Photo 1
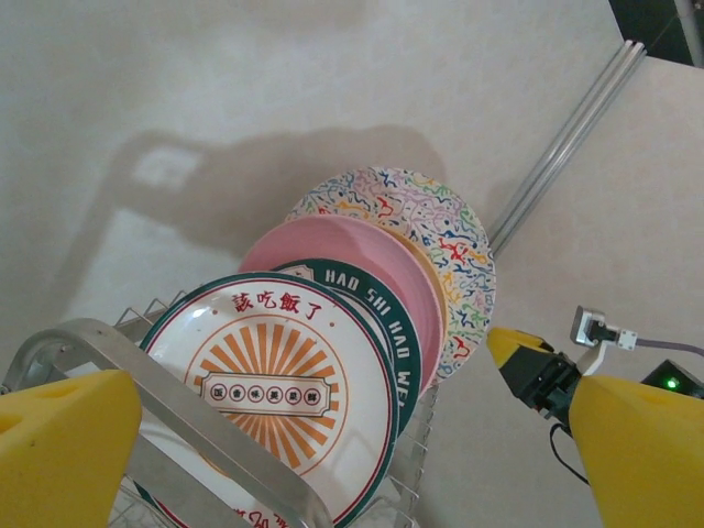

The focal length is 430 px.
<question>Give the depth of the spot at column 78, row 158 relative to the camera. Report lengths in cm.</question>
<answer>43.1</answer>
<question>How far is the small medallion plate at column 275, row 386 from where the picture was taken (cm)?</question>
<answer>29.2</answer>
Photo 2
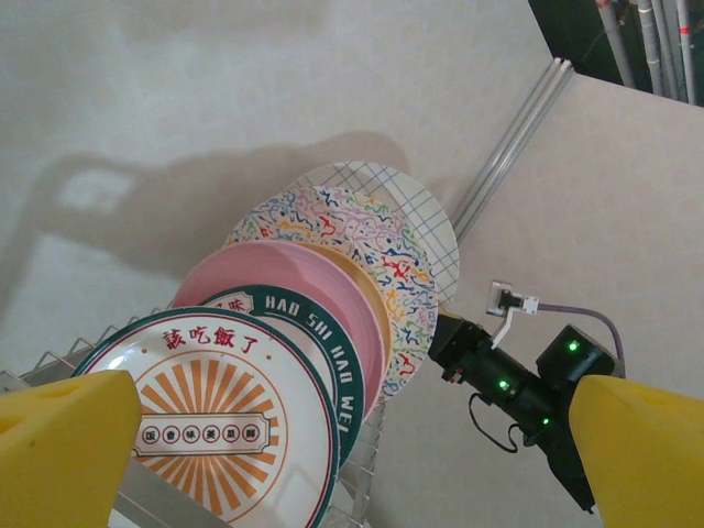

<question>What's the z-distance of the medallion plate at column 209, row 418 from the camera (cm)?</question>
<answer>28.1</answer>
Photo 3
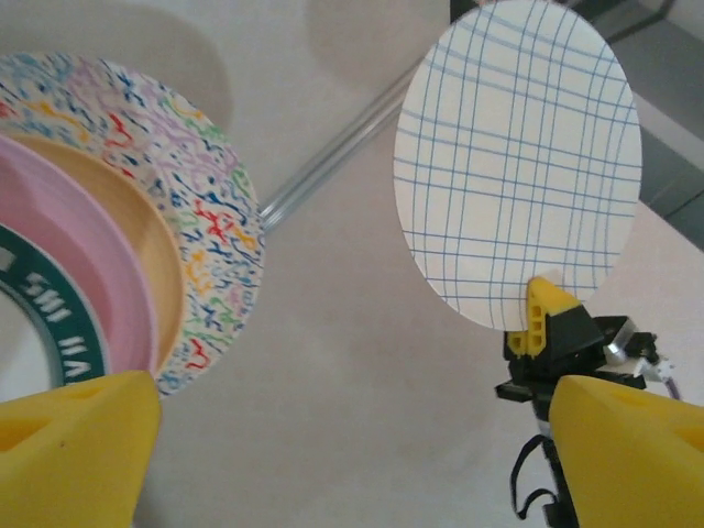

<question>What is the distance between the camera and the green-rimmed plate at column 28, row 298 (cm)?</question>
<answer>20.4</answer>
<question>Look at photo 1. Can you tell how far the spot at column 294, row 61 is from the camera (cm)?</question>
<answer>47.7</answer>
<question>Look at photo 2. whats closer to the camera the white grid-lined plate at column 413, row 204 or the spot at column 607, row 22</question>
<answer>white grid-lined plate at column 413, row 204</answer>
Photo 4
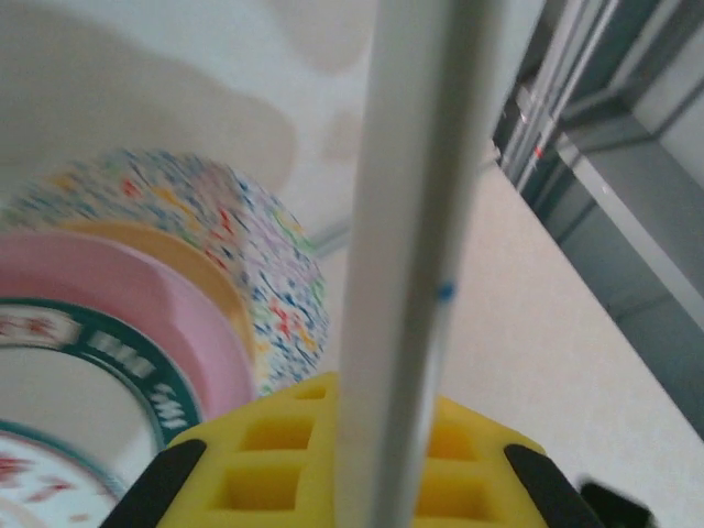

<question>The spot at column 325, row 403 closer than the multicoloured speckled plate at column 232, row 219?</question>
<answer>Yes.</answer>
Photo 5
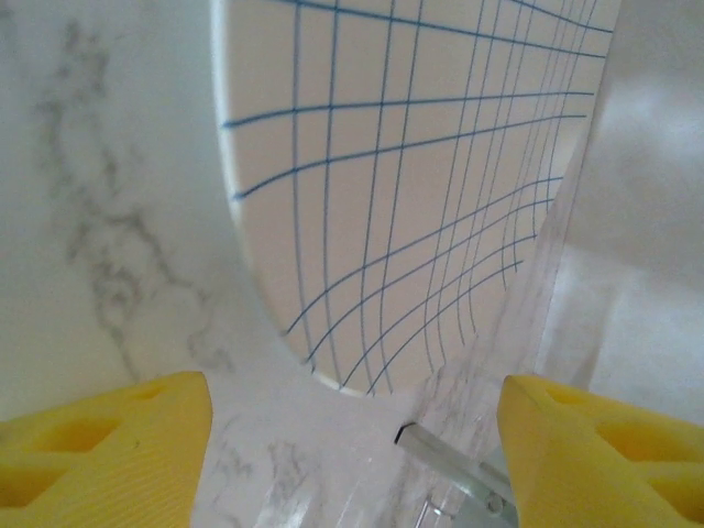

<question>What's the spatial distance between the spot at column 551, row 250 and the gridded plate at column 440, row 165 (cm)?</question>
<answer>27.4</answer>
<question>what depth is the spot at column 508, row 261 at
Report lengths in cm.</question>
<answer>25.7</answer>
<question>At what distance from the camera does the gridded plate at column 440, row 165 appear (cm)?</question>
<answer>15.7</answer>
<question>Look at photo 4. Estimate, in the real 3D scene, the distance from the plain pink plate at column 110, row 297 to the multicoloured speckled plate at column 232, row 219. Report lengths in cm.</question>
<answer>12.6</answer>
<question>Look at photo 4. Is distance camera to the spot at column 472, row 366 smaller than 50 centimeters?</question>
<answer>No.</answer>
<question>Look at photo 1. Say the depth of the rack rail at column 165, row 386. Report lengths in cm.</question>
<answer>21.7</answer>
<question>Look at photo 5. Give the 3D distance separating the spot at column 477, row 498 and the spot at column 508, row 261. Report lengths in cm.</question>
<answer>13.0</answer>
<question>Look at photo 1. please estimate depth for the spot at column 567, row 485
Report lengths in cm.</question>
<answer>70.9</answer>
